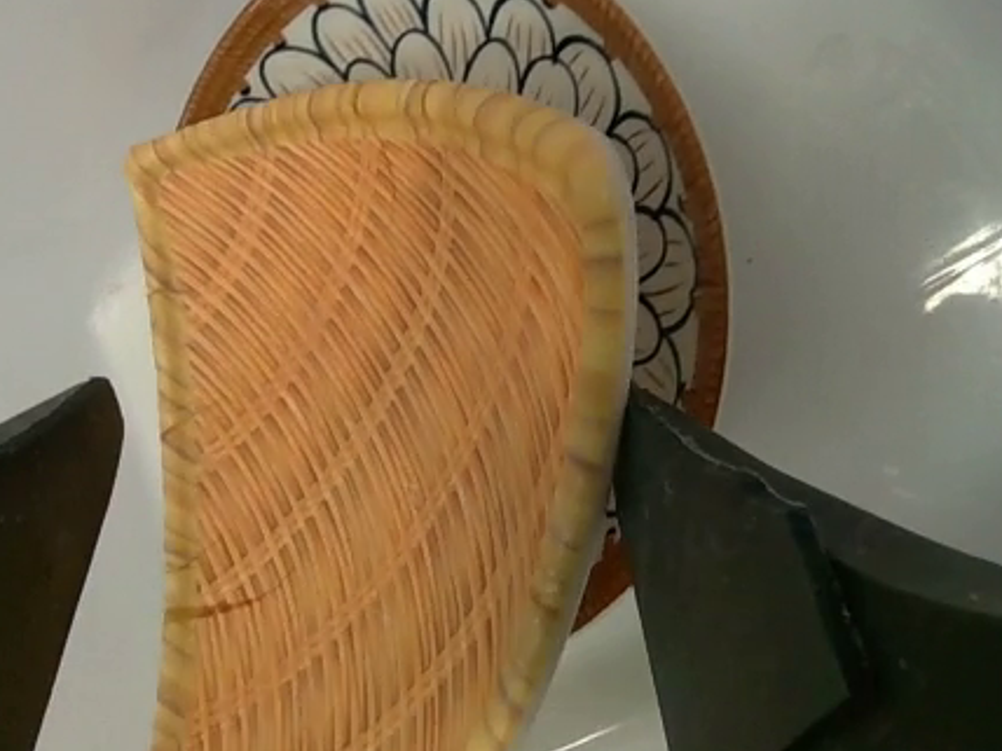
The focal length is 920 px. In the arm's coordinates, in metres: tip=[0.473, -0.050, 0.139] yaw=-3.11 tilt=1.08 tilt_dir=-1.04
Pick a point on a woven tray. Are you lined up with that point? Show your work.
Woven tray: at (392, 260)
Going straight down, the gripper lands at: (486, 397)
Offset right in the picture ≈ -0.027 m
Offset up in the picture ≈ 0.027 m
Picture right, in the arm's axes = (cos(yaw), sin(yaw)) = (cos(-3.11), sin(-3.11)) = (-1.000, -0.032)
Picture up, in the arm's axes = (-sin(yaw), cos(yaw)) = (0.032, -1.000)
Move = offset right * picture right + offset up * picture up = -0.027 * (-1.000, -0.032) + 0.027 * (0.032, -1.000) = (0.028, -0.026) m
New position = tip + move = (0.473, -0.050) + (0.028, -0.026) = (0.501, -0.076) m
Distance to move = sqrt(0.028^2 + (-0.026)^2) = 0.038 m
Lined up (within 0.02 m)? 0.038 >= 0.02, so no
